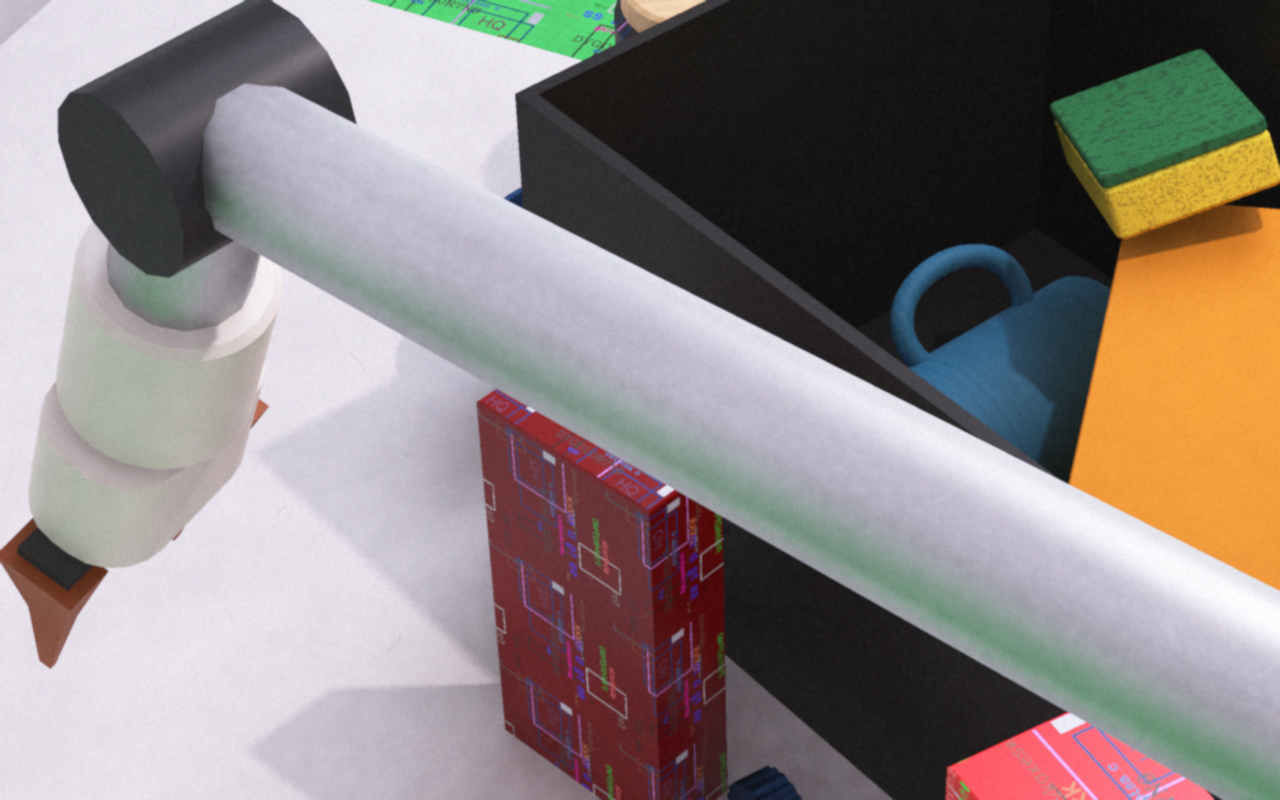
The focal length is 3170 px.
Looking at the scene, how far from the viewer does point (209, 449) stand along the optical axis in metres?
1.038

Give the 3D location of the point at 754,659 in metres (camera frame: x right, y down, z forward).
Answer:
(0.047, 0.107, 1.305)

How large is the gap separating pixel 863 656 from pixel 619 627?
105 millimetres

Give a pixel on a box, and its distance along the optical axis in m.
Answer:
(604, 612), 1.188 m

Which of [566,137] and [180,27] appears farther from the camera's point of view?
[180,27]

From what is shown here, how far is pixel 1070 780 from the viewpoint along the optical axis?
3.274ft

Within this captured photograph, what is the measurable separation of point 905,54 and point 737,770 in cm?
33.0

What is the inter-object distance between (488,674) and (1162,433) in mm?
309

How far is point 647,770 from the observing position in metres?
1.226

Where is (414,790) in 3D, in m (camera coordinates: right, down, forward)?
(-0.091, 0.157, 1.274)

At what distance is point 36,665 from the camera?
52.45 inches

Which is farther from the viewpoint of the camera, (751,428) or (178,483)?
(178,483)

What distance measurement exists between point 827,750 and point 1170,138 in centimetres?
28.1

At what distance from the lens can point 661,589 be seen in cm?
115.9

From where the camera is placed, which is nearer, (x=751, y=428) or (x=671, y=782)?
(x=751, y=428)

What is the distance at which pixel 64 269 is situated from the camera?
5.019 ft

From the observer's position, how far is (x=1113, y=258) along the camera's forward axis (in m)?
1.487

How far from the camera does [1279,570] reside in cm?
112.5
